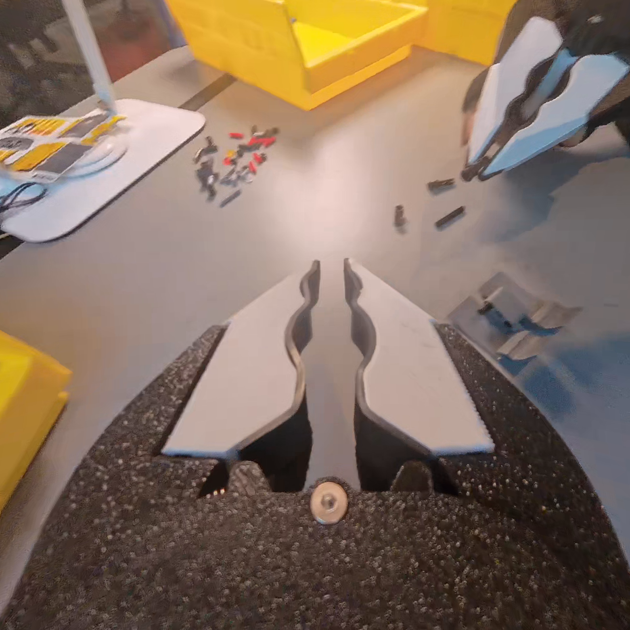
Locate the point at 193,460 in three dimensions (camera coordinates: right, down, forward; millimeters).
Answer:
(-23, 27, 66)

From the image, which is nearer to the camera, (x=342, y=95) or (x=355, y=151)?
(x=355, y=151)

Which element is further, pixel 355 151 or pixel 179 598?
pixel 355 151

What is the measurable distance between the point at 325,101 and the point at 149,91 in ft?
0.830

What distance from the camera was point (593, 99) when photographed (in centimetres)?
16.6

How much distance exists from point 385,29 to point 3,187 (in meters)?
0.441

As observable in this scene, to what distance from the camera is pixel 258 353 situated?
89mm

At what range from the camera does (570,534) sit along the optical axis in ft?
0.168

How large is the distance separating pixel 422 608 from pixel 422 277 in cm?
20.8

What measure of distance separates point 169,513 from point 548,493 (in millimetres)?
65

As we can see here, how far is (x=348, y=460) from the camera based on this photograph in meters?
0.177

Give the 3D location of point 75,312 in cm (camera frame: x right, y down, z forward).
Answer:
(-17.6, -0.4, 25.7)

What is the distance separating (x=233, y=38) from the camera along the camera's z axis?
0.376 metres

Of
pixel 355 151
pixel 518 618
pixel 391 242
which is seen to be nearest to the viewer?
pixel 518 618

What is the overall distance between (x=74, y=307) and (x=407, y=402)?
10.78 inches

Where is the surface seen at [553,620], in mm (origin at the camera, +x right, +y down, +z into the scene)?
(30, 38, 41)

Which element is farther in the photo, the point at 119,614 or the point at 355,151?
the point at 355,151

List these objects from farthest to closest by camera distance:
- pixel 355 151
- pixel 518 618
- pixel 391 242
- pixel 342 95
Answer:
pixel 342 95 > pixel 355 151 > pixel 391 242 > pixel 518 618

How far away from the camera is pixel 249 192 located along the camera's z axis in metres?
0.306

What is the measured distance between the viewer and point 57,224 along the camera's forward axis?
307mm

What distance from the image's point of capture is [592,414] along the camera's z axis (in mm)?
169

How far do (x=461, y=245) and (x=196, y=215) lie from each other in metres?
0.230

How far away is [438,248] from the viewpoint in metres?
0.241
